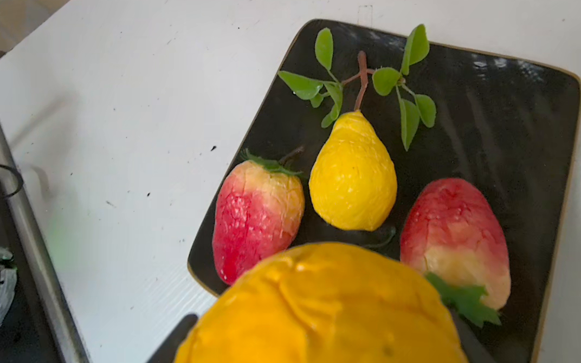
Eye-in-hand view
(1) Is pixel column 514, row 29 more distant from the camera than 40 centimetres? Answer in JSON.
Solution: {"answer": false}
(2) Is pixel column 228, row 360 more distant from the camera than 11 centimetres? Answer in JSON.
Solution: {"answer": false}
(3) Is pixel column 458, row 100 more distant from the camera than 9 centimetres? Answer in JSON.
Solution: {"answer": true}
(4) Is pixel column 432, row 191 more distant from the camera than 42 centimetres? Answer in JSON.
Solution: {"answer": false}
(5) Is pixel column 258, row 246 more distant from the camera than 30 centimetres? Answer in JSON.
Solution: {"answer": false}
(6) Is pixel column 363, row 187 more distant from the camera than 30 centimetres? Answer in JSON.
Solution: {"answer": false}
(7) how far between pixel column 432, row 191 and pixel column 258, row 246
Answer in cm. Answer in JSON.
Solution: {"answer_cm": 10.3}
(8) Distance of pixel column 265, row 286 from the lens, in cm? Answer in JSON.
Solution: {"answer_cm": 7.8}
